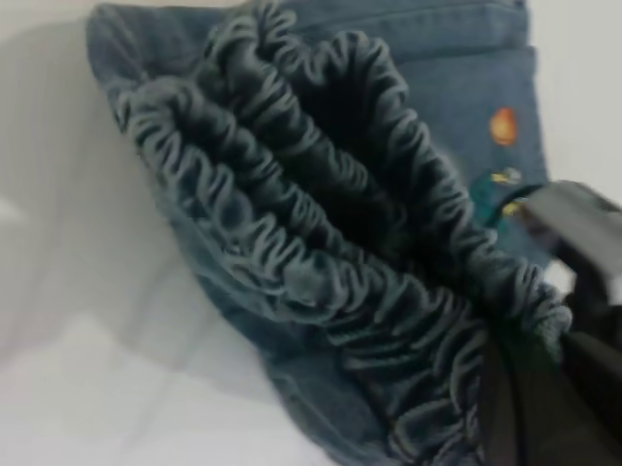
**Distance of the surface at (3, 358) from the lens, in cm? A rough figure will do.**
about 26 centimeters

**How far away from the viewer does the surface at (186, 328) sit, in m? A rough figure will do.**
about 0.30 meters

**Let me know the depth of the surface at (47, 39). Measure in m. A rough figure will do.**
about 0.27 meters

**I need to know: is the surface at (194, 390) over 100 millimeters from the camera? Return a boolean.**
true

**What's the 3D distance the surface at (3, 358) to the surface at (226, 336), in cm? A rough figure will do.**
about 10 centimeters

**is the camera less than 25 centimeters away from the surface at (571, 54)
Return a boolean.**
false

